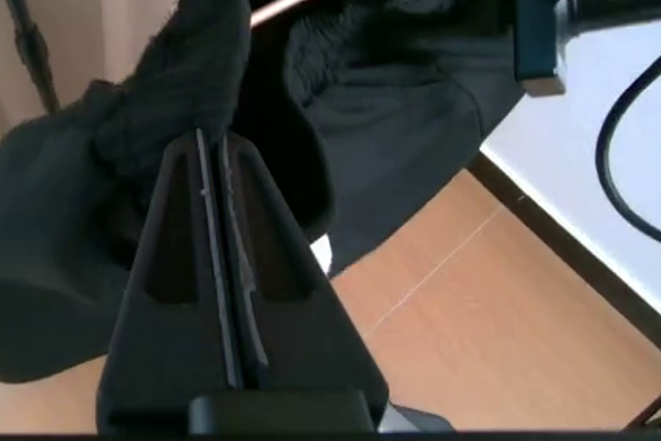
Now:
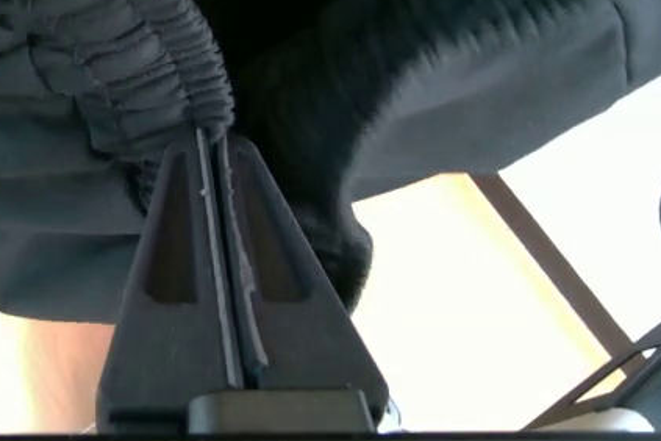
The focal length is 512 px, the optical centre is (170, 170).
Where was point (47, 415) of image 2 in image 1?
out of view
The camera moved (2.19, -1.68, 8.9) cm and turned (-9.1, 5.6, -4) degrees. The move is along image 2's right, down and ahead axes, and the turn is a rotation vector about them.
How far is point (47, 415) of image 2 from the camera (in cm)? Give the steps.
Same point in image 1: out of view, so can't triangulate
Depth ≈ 109.3 cm
